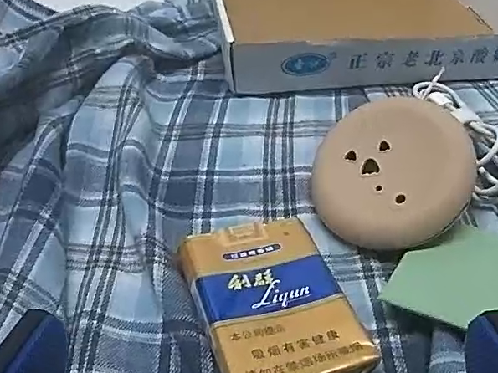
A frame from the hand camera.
the round tan disc width, estimated: 79 millimetres.
the green cloth at pixel (473,270)/the striped cloth at pixel (49,138) farther from lens: The striped cloth.
measured depth of the round tan disc: 241 millimetres.
the cardboard box depth (from camera): 419 millimetres.
